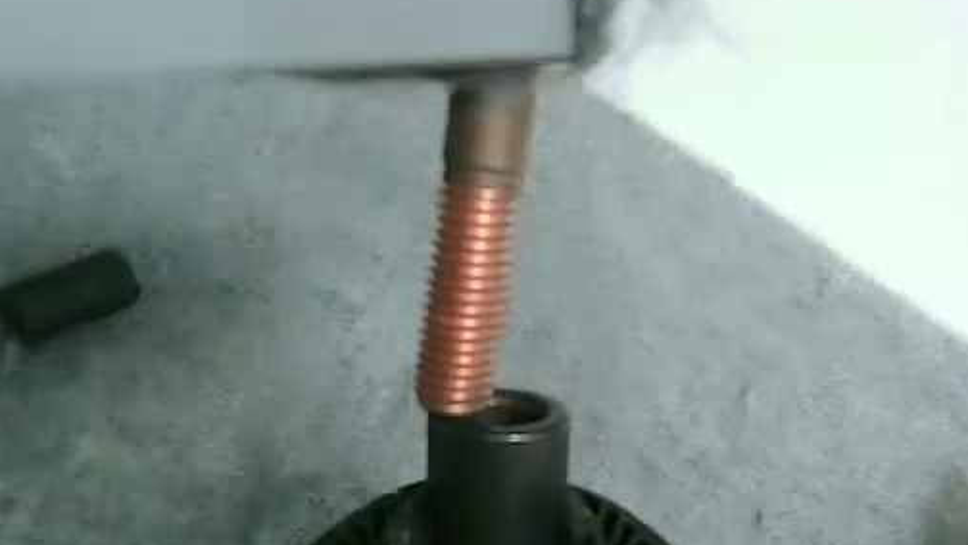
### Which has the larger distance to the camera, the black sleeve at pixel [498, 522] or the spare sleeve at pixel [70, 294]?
the spare sleeve

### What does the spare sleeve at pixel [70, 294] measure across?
0.7 in

